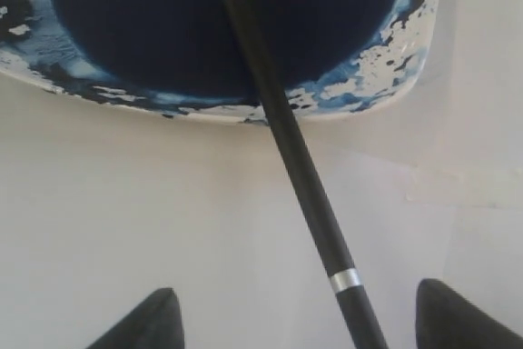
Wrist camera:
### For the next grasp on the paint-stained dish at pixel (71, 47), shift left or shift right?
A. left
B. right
A

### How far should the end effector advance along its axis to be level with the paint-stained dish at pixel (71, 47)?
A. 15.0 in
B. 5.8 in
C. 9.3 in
B

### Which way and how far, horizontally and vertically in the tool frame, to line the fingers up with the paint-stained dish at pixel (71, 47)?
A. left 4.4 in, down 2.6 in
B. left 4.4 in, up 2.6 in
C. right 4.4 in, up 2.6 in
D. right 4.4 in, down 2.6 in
B

